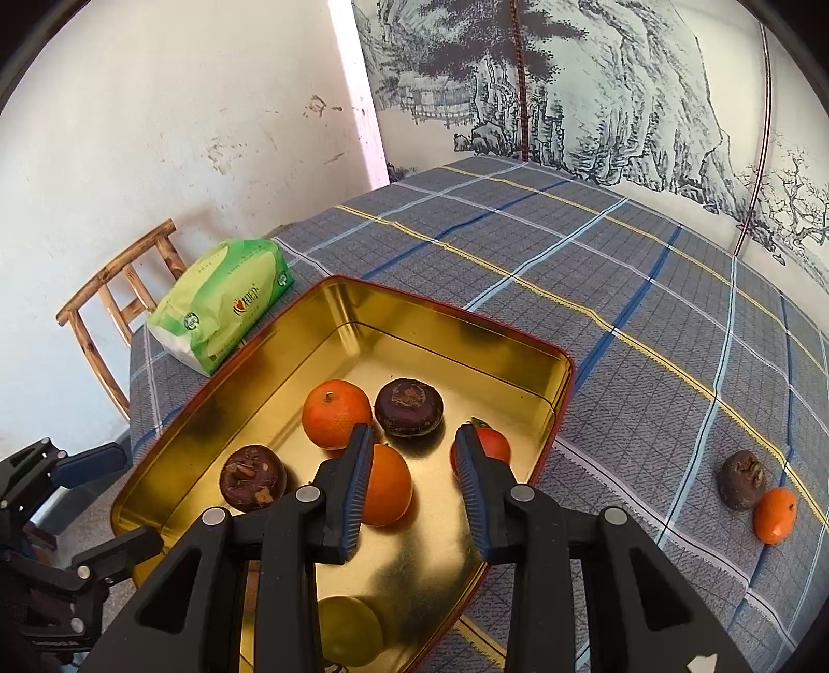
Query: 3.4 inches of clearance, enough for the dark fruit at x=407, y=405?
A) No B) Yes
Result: B
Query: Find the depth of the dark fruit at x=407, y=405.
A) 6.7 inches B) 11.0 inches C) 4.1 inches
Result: A
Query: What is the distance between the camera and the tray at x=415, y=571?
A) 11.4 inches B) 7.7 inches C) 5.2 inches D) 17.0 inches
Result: C
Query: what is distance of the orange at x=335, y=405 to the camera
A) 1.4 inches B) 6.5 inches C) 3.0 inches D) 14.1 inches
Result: B
